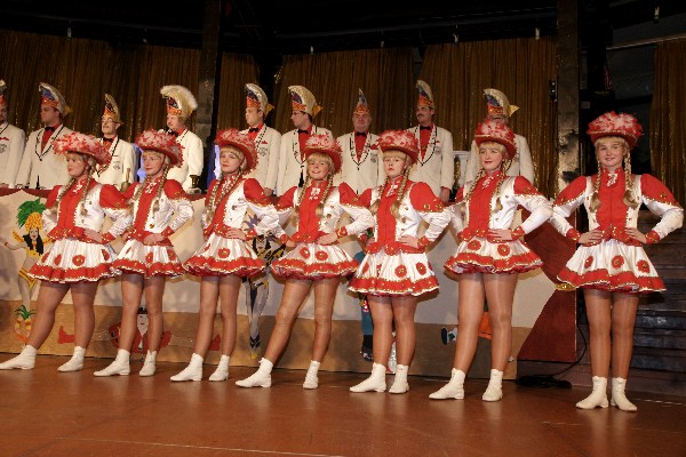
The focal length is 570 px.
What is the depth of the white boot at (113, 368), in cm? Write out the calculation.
Endpoints: (93, 372), (130, 372)
Real size ≈ 23.8 cm
Apparent size = 130 − 93 = 37 px
Distance = focal length × real size ÷ apparent size = 570 × 23.8 ÷ 37 = 366.6 cm
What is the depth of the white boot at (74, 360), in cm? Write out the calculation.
Endpoints: (83, 348), (63, 372)
Real size ≈ 21.5 cm
Apparent size = √((83 − 63)² + (372 − 348)²) = 31 px
Distance = focal length × real size ÷ apparent size = 570 × 21.5 ÷ 31 = 395.3 cm
